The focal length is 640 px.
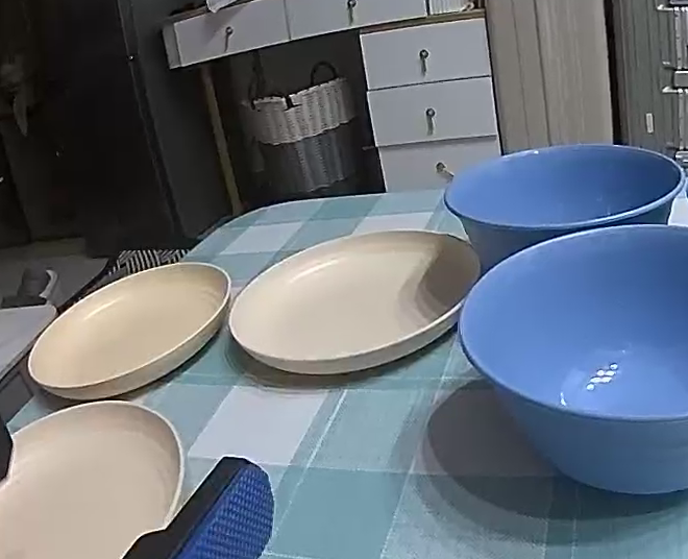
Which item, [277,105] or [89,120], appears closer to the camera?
[277,105]

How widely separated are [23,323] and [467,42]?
3.943 ft

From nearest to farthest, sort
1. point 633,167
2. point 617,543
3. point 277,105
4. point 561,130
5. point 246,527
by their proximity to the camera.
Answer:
point 246,527 < point 617,543 < point 633,167 < point 561,130 < point 277,105

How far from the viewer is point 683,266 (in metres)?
0.32

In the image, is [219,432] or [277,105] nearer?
[219,432]

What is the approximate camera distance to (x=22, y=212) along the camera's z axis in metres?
2.46

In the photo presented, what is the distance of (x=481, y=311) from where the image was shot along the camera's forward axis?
30.8 cm

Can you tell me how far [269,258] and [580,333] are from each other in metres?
0.36

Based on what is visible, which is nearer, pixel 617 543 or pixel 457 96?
pixel 617 543

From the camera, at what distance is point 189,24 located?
1760mm

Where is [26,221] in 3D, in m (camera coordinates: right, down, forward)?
(-1.359, -0.236, 2.456)

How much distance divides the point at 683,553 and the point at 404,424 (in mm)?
174

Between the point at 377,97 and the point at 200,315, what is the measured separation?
1244mm

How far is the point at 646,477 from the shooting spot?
0.779 feet

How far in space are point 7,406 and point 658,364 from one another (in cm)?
80.7

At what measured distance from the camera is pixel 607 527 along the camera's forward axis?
0.854ft

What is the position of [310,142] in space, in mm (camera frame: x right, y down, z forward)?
(-107, -386, 1812)

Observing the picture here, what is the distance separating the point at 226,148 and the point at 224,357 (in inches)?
64.64

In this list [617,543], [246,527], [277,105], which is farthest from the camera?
[277,105]

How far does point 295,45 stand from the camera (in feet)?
6.93

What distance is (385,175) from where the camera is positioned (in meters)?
1.77

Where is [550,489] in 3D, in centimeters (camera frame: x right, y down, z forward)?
(9.8, 10.4, 29.0)

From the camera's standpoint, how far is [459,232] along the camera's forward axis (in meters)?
0.59
